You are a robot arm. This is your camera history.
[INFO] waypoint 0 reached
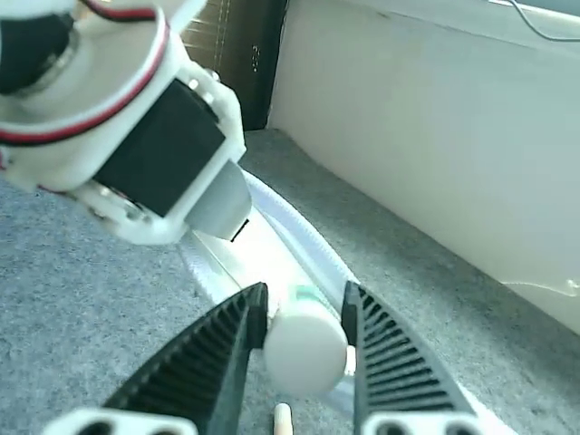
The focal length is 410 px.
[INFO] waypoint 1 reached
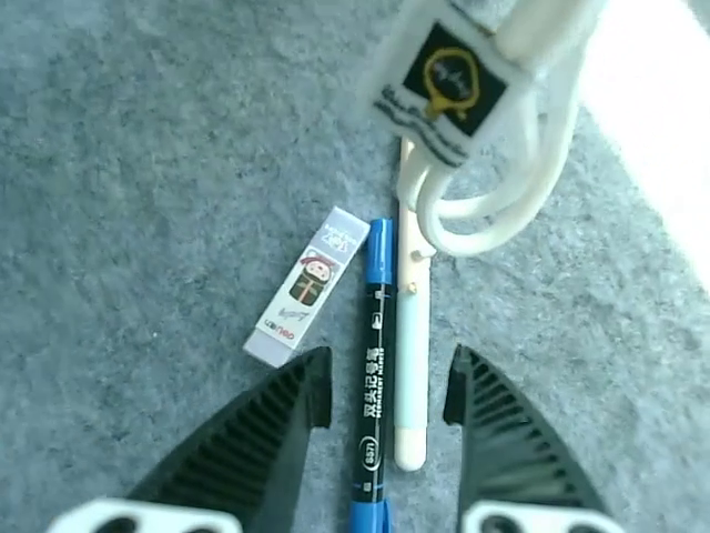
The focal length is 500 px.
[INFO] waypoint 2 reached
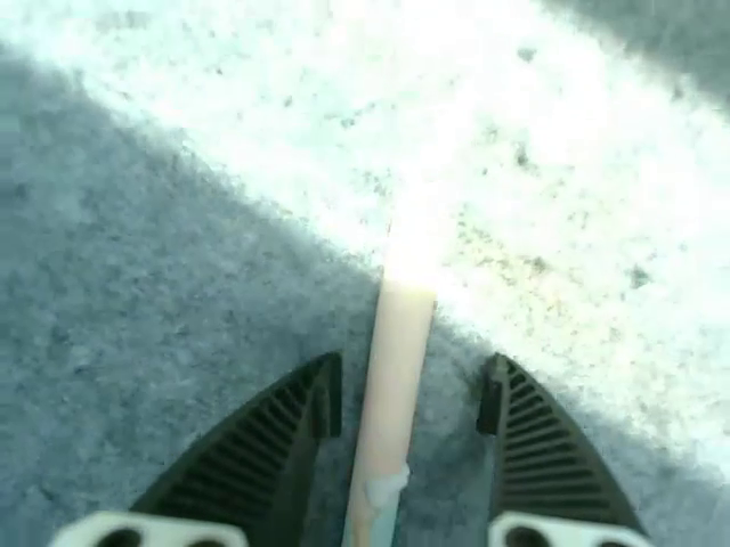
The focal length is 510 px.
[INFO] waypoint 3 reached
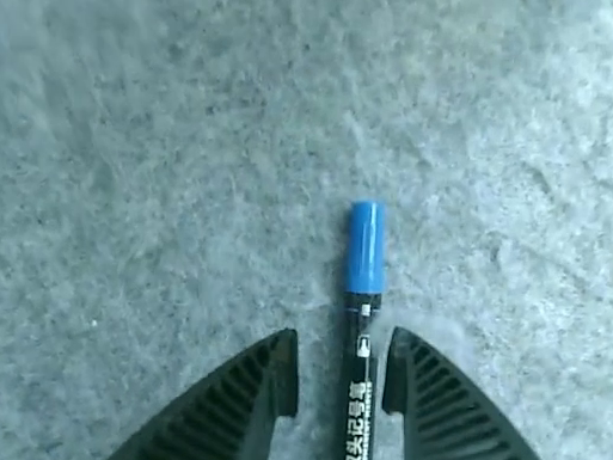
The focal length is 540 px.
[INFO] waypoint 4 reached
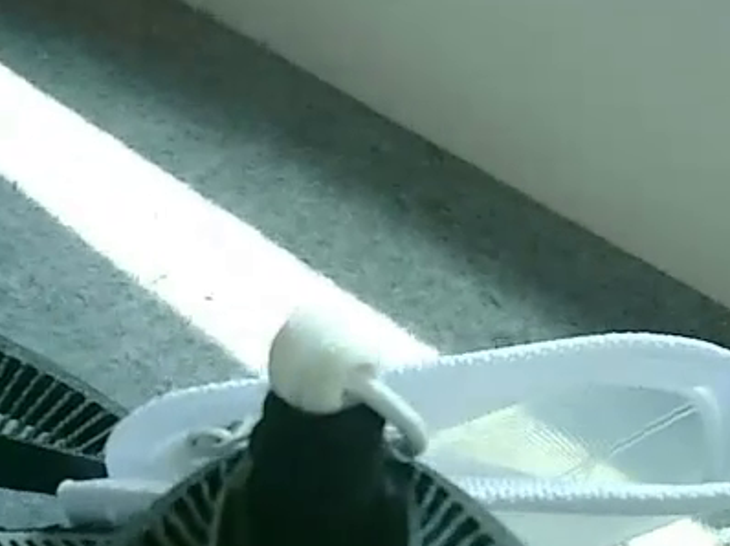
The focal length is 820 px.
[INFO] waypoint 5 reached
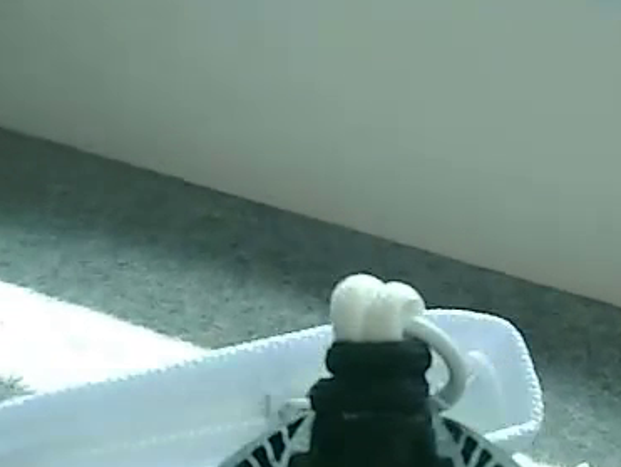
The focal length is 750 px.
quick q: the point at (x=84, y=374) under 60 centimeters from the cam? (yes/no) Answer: Yes
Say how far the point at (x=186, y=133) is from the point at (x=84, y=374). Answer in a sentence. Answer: They're about 23.8 centimeters apart.
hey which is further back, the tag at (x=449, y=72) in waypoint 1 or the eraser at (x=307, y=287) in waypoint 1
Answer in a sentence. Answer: The eraser is further away.
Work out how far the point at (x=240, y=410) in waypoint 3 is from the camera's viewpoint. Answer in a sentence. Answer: It's 10.1 centimeters away.
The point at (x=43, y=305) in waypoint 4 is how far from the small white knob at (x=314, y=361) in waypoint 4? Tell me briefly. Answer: Roughly 32.9 centimeters in a straight line.
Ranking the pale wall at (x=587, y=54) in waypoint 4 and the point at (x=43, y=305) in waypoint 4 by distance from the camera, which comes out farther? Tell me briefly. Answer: Probably the pale wall at (x=587, y=54) in waypoint 4.
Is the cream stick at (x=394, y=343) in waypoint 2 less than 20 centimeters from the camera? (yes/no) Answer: Yes
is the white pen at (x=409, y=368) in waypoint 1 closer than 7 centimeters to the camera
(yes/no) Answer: No
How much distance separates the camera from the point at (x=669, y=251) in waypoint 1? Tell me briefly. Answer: Roughly 20.9 centimeters.
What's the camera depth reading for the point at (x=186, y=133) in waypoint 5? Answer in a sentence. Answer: It's roughly 61.5 centimeters from the lens.
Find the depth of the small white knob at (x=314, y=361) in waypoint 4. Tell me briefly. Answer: About 11.6 centimeters.
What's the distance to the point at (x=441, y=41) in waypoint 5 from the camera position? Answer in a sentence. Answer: Its depth is about 49.2 centimeters.
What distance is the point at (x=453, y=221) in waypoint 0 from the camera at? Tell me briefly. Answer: Approximately 50.9 centimeters.
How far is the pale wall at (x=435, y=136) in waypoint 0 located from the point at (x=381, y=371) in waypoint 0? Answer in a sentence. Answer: That's roughly 46.2 centimeters.
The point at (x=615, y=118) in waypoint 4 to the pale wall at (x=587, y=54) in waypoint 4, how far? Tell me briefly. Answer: ~4.2 centimeters
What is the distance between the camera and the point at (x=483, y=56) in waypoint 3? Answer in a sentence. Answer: Its depth is about 15.8 centimeters.
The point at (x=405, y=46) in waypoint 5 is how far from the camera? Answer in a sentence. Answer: The depth is 50.3 centimeters.
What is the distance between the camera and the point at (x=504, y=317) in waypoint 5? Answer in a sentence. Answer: That's 49.9 centimeters.
